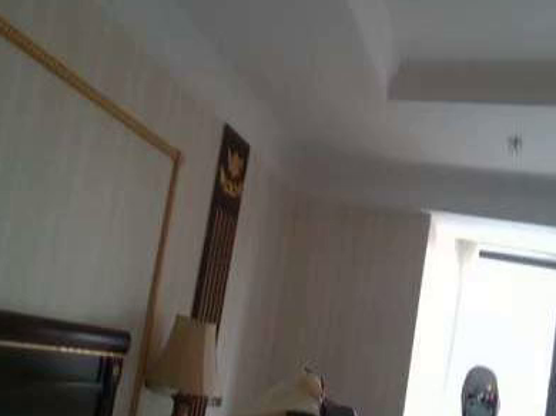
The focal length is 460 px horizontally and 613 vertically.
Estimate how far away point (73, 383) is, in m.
2.115
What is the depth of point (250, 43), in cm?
260.0
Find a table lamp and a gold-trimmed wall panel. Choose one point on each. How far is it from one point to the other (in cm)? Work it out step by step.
Table lamp: pixel (184, 362), depth ≈ 247.6 cm
Gold-trimmed wall panel: pixel (113, 245), depth ≈ 230.6 cm
Difference across the image ≈ 56.1 cm
Depth difference = 247.6 - 230.6 = 17.0 cm
Straight-line distance = √(difference across the image² + depth difference²) = √(56.1² + 17.0²) = 58.6 cm
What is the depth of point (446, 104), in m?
2.644
